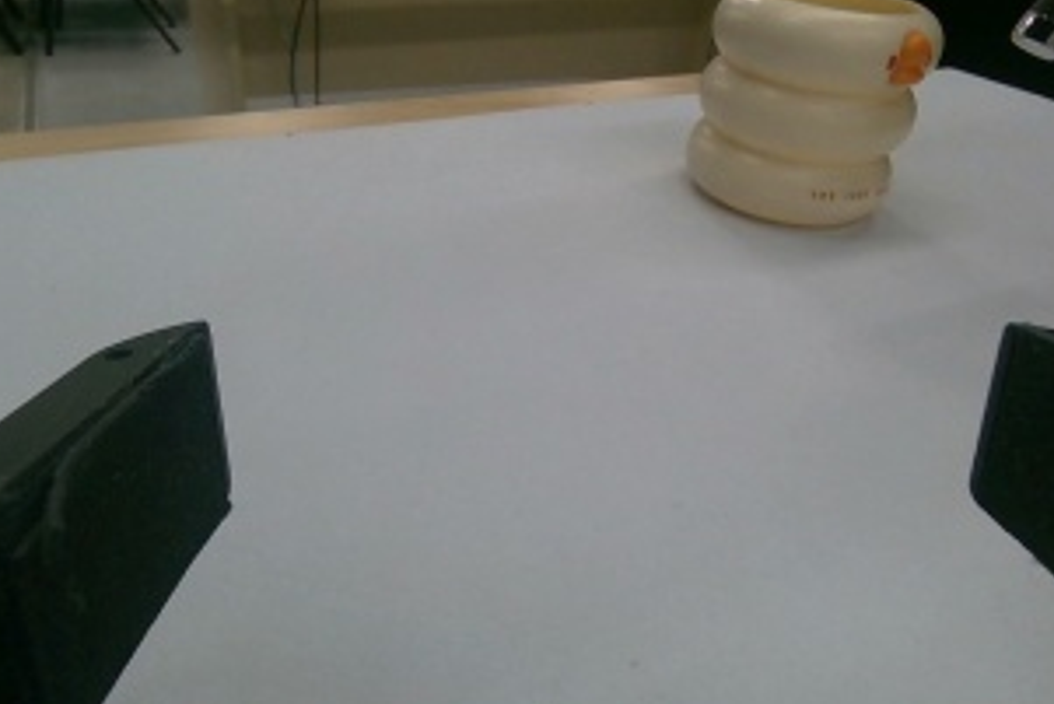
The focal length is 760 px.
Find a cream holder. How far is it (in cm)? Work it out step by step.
Location: (831, 47)
Opposite edges: (701, 80), (910, 124)
Size in the image = sqrt((910 - 701)^2 + (124 - 80)^2) = 214 px
Physical size: about 9.7 cm
Distance = focal length * physical size / size in the image = 760 * 9.7 / 214 = 34.4 cm
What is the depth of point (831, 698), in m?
0.169
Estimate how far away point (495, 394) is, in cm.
24.7
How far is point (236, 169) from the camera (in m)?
0.373
